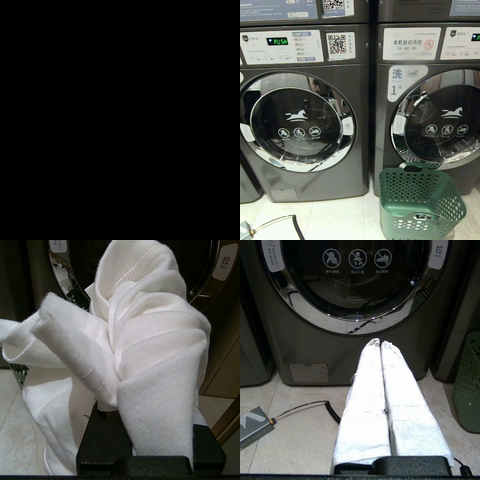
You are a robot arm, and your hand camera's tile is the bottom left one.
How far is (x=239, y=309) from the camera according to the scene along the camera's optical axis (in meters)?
0.744

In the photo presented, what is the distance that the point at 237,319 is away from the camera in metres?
0.756

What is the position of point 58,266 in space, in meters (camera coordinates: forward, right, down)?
(0.629, -0.181, -0.272)

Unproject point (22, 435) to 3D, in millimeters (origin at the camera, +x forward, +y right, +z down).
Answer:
(751, -342, 264)

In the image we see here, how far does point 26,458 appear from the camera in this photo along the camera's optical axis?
2.287 feet

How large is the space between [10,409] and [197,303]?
770 mm

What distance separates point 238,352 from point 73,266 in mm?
662

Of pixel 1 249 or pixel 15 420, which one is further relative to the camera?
pixel 15 420

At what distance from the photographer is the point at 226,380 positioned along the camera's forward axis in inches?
36.30

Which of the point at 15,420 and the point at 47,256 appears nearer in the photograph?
the point at 47,256

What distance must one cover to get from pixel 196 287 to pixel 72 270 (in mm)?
376

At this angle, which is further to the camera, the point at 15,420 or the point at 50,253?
the point at 15,420

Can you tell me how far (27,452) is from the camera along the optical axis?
0.711m

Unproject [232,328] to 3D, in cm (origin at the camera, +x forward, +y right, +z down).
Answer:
(78.2, 40.7, -11.6)

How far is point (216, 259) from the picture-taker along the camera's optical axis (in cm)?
59.6

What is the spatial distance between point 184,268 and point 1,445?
31.82 inches

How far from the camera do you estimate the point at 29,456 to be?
2.302 feet

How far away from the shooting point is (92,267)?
63.0 cm

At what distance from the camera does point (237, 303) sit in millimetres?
746

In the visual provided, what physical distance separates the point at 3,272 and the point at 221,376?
89.4cm
